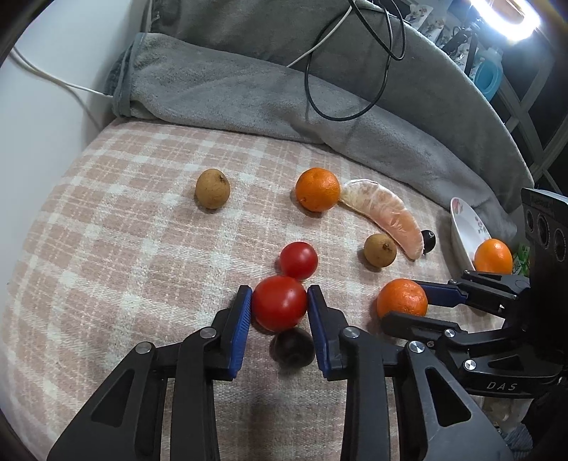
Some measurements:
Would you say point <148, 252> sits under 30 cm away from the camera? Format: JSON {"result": true}
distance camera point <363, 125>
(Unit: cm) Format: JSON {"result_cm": 21.2}
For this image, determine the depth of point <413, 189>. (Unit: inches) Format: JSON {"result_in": 10.8}
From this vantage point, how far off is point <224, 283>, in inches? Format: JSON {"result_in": 5.0}
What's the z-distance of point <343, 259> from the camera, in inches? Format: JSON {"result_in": 6.5}
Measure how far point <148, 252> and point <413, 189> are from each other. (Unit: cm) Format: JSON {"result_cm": 33.1}
